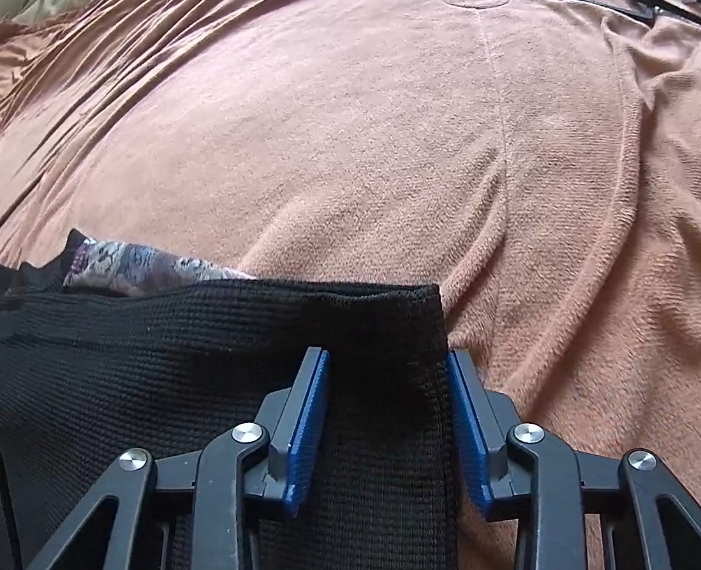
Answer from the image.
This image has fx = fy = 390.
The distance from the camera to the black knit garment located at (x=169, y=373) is 0.144 m.
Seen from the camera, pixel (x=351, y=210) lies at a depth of 0.208 m.
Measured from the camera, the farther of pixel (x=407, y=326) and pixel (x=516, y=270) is pixel (x=516, y=270).
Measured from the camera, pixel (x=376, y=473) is 0.129 m away.
